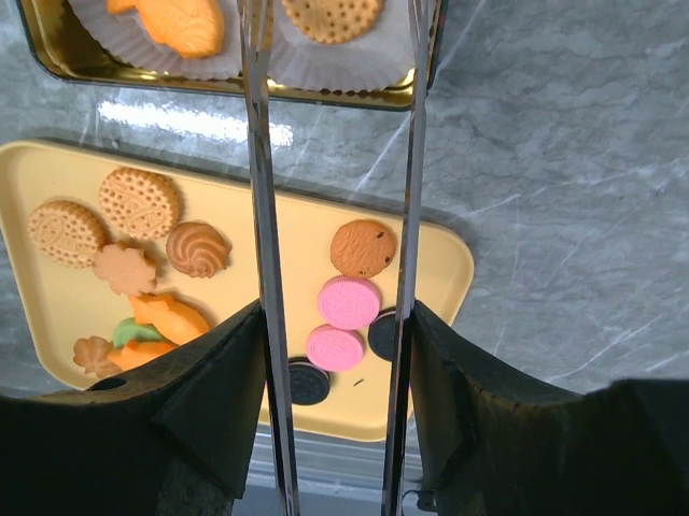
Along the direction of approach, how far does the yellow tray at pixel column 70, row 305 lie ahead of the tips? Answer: 9.3 cm in the pointing direction.
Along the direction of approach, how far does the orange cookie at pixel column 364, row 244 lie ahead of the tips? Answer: 9.7 cm in the pointing direction.
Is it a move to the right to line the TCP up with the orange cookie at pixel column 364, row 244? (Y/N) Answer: Y
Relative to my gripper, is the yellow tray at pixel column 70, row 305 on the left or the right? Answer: Should be left.
